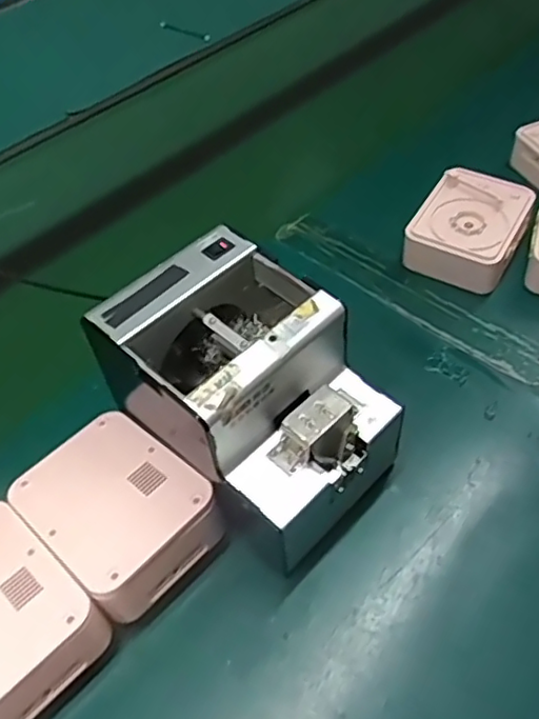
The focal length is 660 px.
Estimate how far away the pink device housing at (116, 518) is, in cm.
46.0
